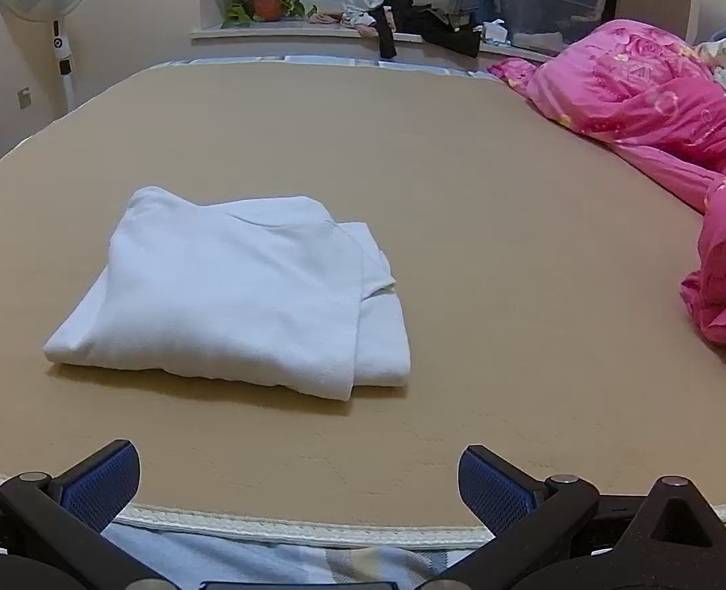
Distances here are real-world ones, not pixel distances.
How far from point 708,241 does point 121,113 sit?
3.804 feet

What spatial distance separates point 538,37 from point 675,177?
4.787 ft

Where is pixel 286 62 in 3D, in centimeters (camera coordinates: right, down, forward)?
(-23.7, -78.3, 154.2)

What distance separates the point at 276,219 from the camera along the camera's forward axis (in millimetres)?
475

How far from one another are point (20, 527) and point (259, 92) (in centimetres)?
125.9

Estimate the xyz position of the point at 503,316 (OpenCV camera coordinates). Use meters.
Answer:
(0.144, 0.020, 0.499)

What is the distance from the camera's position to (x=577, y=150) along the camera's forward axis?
1035 mm

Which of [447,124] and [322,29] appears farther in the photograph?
[322,29]

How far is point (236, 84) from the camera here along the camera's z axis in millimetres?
1248

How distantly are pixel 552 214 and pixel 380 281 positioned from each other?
0.417 m

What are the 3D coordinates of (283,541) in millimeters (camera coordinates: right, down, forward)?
(-46, 150, 277)

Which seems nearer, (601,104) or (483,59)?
(601,104)

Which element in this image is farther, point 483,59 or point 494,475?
point 483,59

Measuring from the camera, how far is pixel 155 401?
34.3cm

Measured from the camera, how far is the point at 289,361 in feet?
1.125

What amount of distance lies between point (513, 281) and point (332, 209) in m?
0.253

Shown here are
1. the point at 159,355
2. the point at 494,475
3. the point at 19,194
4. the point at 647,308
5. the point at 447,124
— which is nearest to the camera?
the point at 494,475

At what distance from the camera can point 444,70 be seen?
1632 mm

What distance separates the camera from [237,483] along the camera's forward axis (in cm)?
30.1

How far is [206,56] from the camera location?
2047 mm

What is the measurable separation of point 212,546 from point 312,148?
0.710 meters

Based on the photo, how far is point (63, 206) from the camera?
626mm

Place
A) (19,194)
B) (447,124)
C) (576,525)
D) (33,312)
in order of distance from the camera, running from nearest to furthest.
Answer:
1. (576,525)
2. (33,312)
3. (19,194)
4. (447,124)
